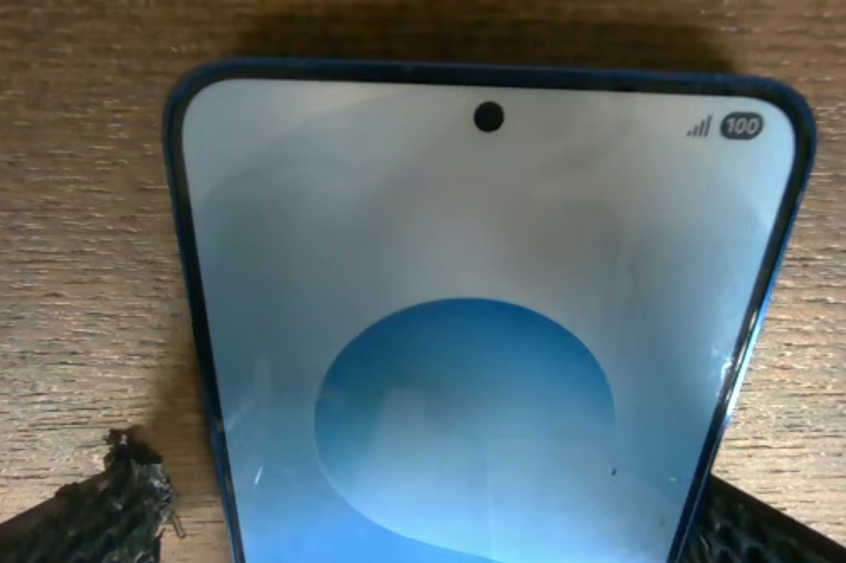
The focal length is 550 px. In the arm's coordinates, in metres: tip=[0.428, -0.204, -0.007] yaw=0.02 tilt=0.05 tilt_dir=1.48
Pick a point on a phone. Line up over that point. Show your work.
Phone: pixel (483, 237)
Going straight down, the gripper lands at: (420, 496)
Gap right in the image ≈ 0.008 m
Gap up in the image ≈ 0.048 m
Image right, in the arm's axes = (cos(yaw), sin(yaw)) = (cos(0.02), sin(0.02)) = (1.000, 0.020)
Image up, in the arm's axes = (-sin(yaw), cos(yaw)) = (-0.020, 1.000)
Move = gap right × image right + gap up × image up = 0.008 × (1.000, 0.020) + 0.048 × (-0.020, 1.000) = (0.007, 0.048) m
Target = tip + move = (0.428, -0.204) + (0.007, 0.048) = (0.435, -0.156) m
Distance to move = √(0.007² + 0.048²) = 0.049 m
Already lined up (within 0.02 m)? 0.049 ≥ 0.02, so no
